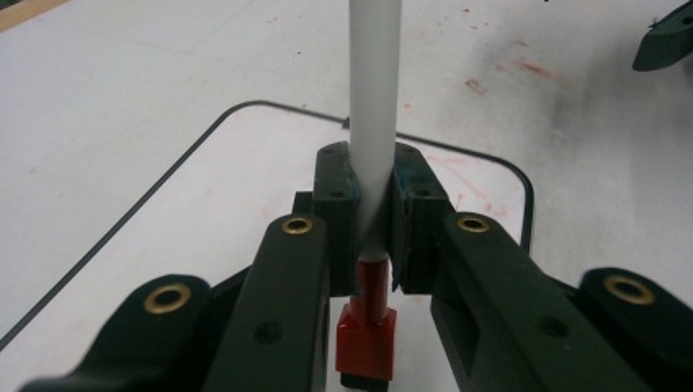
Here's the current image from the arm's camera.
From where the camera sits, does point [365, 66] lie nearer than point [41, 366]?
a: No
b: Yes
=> b
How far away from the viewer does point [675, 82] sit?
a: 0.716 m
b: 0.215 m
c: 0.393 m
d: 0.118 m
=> b
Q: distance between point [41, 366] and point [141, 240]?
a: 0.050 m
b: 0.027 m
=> a
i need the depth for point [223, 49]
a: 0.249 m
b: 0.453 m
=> a
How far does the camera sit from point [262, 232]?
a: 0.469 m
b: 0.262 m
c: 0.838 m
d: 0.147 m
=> d
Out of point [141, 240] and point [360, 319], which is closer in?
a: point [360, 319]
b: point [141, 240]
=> a
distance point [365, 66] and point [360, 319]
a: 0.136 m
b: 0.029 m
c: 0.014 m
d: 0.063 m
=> d
